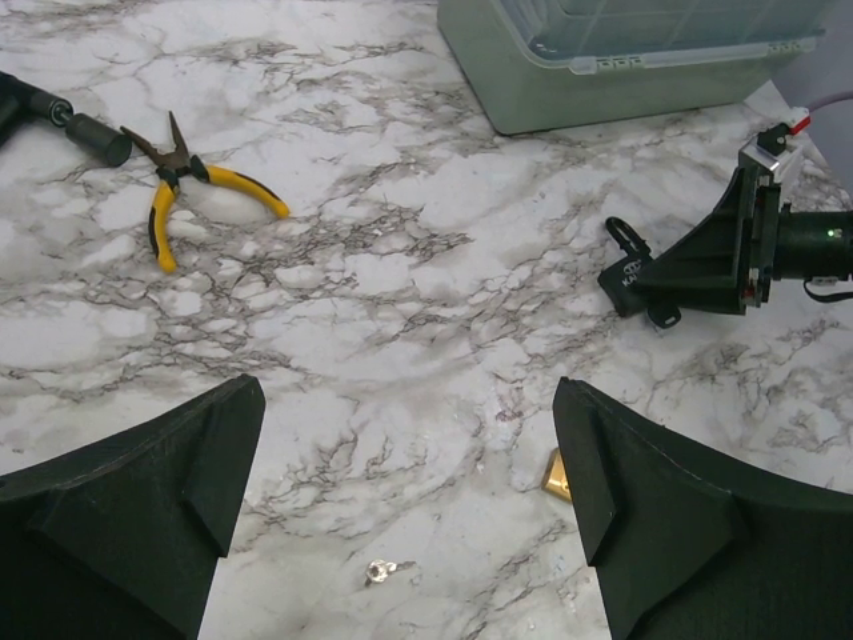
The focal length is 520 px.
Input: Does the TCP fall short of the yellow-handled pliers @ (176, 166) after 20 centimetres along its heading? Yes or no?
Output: yes
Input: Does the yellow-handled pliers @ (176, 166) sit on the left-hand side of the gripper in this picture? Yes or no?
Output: yes
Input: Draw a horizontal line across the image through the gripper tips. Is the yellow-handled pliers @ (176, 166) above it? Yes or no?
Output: yes
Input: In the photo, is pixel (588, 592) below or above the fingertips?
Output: below
